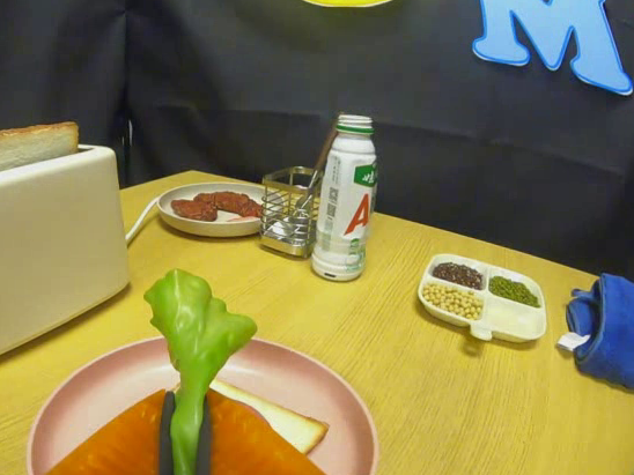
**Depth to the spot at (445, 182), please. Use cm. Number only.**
69.3

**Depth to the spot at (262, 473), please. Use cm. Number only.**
8.3

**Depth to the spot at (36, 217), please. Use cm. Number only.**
23.4

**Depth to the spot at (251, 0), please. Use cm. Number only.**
66.7

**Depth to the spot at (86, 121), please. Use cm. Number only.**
79.2

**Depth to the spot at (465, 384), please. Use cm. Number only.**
29.6

